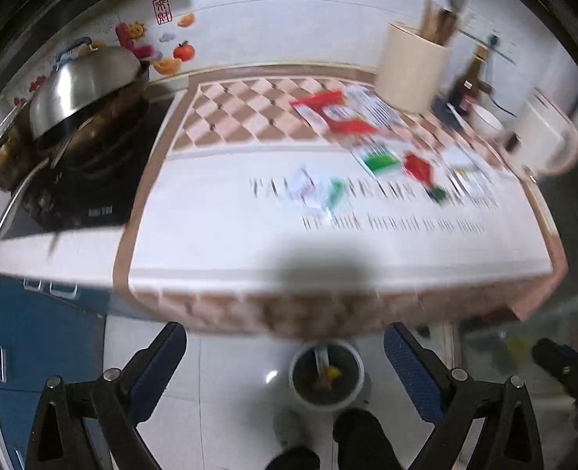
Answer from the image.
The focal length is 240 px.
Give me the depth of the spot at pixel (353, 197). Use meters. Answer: around 0.35 m
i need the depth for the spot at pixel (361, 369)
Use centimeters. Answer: around 64 cm
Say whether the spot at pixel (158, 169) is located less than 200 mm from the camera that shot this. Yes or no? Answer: no
